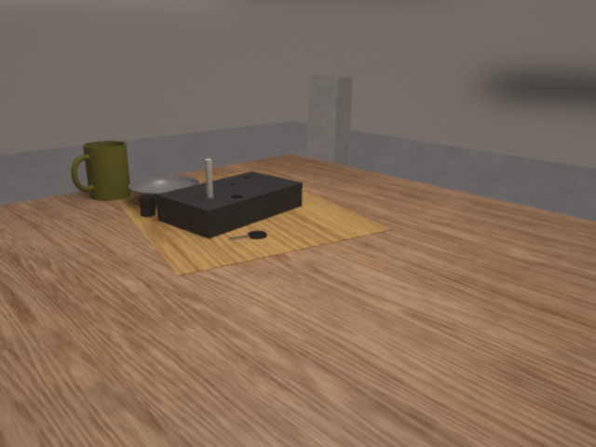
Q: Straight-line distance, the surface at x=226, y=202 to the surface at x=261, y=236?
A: 7.6 centimetres
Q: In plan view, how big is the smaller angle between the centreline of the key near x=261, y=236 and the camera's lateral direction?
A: 26 degrees
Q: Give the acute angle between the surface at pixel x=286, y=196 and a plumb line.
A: 0 degrees
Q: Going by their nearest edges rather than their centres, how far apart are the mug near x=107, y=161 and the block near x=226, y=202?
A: 14.8 centimetres
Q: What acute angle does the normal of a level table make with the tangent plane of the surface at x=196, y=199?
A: 90 degrees
